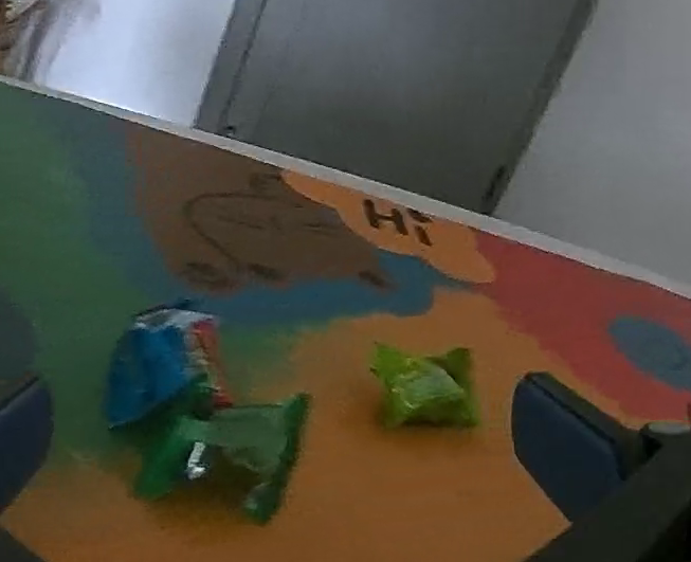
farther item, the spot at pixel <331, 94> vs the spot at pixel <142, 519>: spot at pixel <331, 94>
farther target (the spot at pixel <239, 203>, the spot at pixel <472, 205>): spot at pixel <472, 205>
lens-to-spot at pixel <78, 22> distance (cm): 183
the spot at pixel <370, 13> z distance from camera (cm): 189
